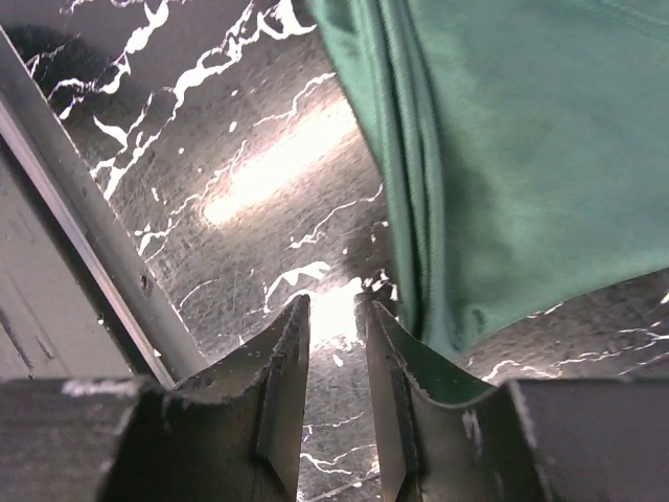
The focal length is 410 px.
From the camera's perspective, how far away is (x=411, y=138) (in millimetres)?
160

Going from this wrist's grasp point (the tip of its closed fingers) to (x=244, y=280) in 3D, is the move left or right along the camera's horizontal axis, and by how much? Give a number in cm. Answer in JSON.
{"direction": "left", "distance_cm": 4.5}

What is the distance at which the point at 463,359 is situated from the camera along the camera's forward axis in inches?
7.14

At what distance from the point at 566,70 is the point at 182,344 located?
0.215m

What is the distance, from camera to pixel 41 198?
22.6cm

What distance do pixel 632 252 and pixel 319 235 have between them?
12.5cm

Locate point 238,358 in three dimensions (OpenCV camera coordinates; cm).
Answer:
(-2.2, 2.3, 9.0)

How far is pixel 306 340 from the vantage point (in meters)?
0.133

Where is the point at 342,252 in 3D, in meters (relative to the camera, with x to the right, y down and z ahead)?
(0.002, -0.001, 0.188)

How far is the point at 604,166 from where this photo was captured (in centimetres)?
15.3

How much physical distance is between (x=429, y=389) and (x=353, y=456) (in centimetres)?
15.1

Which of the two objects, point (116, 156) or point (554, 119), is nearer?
point (554, 119)

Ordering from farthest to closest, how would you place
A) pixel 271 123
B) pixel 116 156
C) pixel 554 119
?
pixel 116 156 → pixel 271 123 → pixel 554 119

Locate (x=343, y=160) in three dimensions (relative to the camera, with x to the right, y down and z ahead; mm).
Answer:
(2, -42, 182)

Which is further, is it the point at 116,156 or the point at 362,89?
the point at 116,156

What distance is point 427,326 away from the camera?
6.34 inches

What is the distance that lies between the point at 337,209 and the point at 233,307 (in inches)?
2.87

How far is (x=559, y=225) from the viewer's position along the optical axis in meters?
0.155

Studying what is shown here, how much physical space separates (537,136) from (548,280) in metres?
0.055

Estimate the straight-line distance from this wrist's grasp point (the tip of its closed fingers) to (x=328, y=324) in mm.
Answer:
47

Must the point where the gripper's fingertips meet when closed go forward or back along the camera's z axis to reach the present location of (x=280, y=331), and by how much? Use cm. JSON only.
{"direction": "back", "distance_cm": 4.0}

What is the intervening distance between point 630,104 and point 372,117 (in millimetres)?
96

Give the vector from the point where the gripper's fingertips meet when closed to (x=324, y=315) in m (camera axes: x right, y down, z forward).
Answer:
(-0.005, 0.009, 0.045)

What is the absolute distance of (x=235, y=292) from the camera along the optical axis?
20.4 centimetres

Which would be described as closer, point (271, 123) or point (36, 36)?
point (271, 123)

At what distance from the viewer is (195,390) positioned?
70 mm

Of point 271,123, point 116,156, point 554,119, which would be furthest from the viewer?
point 116,156
